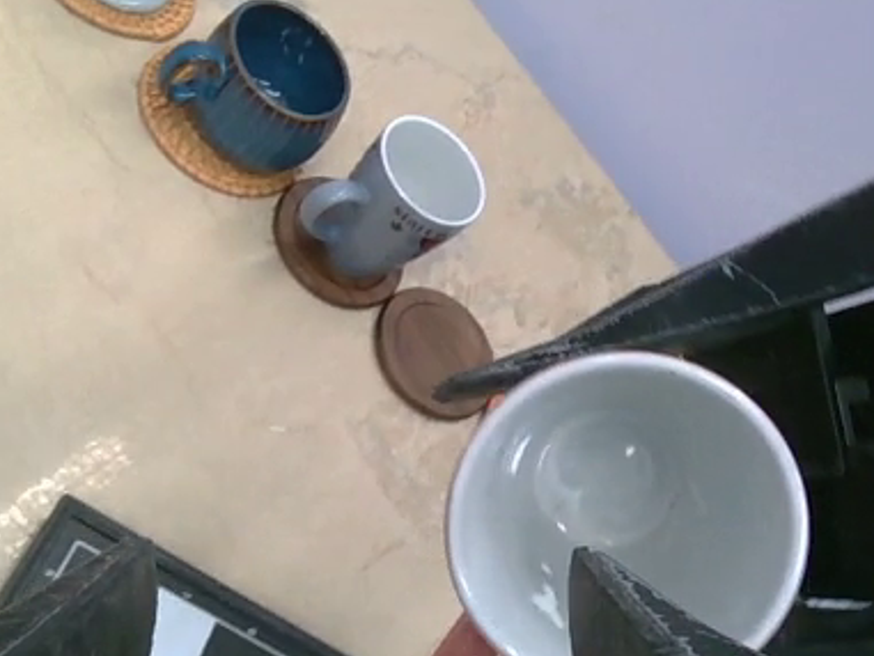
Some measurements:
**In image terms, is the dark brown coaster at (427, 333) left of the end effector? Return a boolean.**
false

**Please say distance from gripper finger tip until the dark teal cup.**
39.0 centimeters

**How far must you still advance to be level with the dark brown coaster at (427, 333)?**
33.4 centimeters

